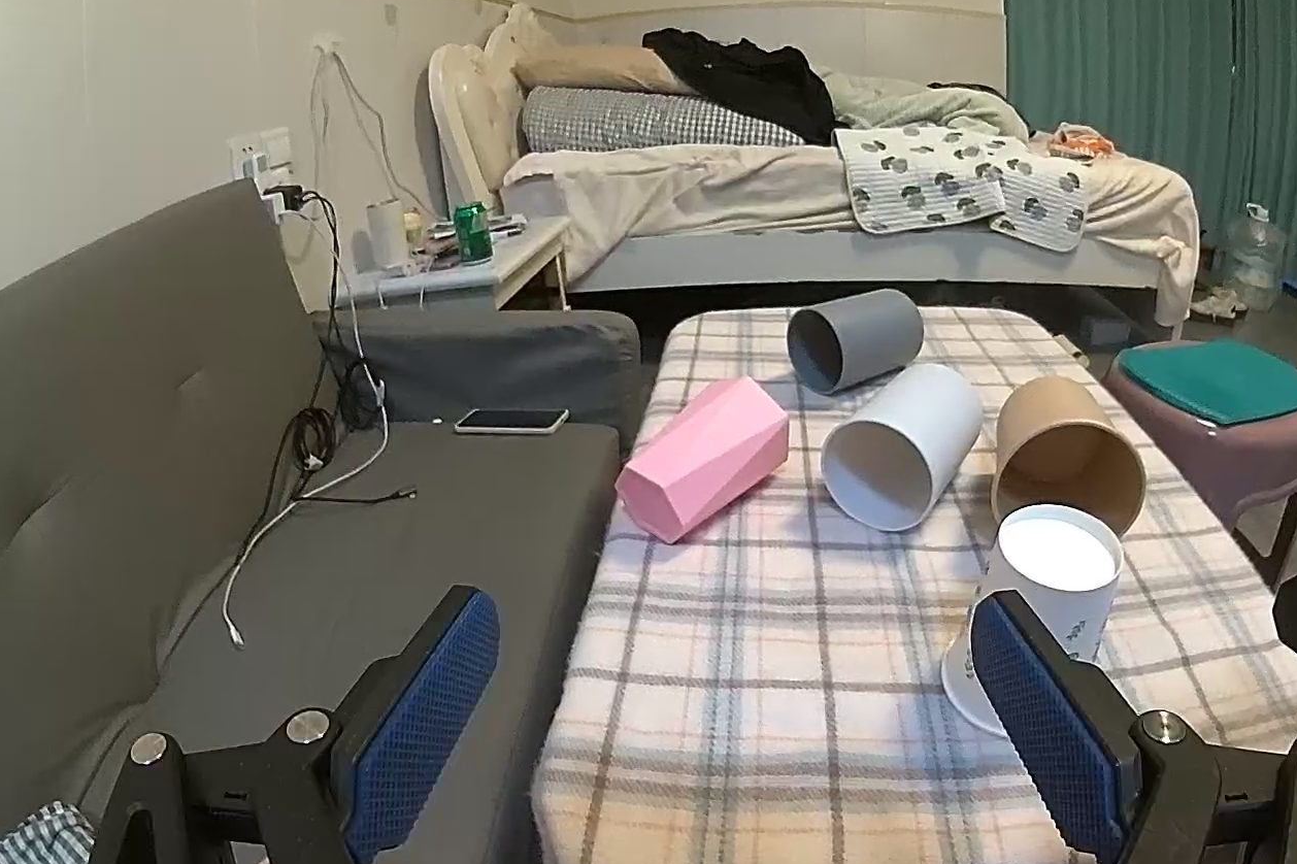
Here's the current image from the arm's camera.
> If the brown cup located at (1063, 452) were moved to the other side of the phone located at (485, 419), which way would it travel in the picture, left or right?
left
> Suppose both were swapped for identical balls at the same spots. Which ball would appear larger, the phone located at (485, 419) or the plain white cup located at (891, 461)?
the plain white cup
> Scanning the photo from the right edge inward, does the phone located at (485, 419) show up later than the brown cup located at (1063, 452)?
yes
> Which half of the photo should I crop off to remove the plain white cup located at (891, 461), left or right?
right
